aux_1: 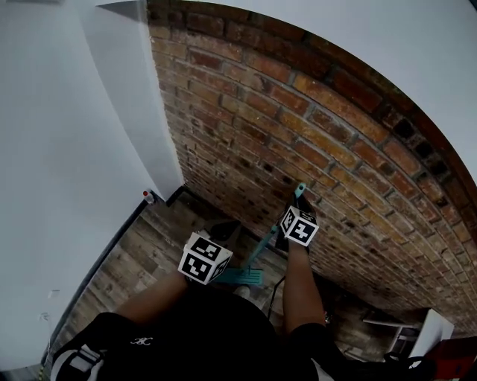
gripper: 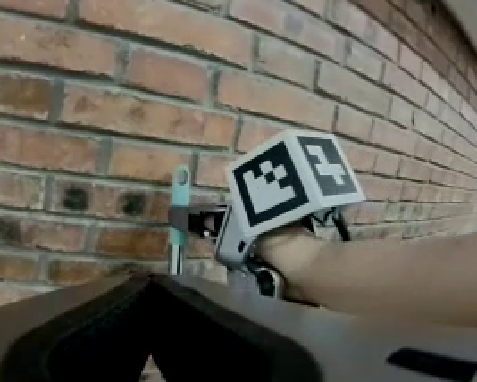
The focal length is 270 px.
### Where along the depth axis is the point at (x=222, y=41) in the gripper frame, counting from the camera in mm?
316

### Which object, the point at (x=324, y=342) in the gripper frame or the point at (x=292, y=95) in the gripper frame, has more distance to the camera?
point at (x=292, y=95) in the gripper frame

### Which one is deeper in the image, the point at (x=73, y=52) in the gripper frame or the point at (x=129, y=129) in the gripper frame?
point at (x=129, y=129) in the gripper frame

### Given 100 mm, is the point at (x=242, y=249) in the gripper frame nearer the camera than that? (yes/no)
No.

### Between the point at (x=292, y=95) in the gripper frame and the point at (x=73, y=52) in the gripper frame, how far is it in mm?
311

